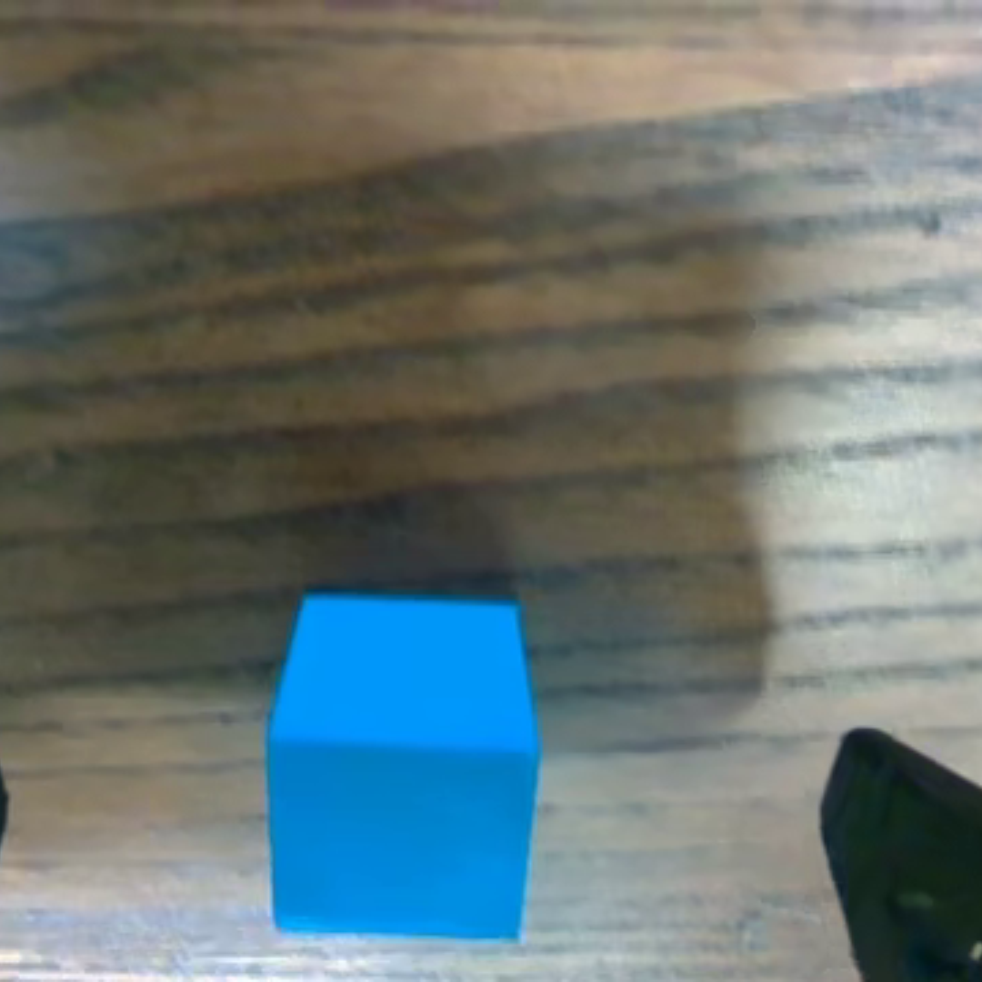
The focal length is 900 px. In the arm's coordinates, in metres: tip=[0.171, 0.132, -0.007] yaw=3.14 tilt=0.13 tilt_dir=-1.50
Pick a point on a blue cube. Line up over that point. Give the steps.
Blue cube: pixel (402, 732)
Spot straight below the gripper: (410, 774)
Offset right in the image ≈ 0.000 m
Offset up in the image ≈ 0.014 m
Image right, in the arm's axes = (cos(yaw), sin(yaw)) = (cos(3.14), sin(3.14)) = (-1.000, 0.002)
Image up, in the arm's axes = (-sin(yaw), cos(yaw)) = (-0.002, -1.000)
Move = offset right * image right + offset up * image up = 0.000 * (-1.000, 0.002) + 0.014 * (-0.002, -1.000) = (0.000, -0.014) m
Target = tip + move = (0.171, 0.132) + (0.000, -0.014) = (0.171, 0.118) m
Length of the move = sqrt(0.000^2 + (-0.014)^2) = 0.014 m
Lined up before moving (within 0.02 m)? 0.014 < 0.02, so yes
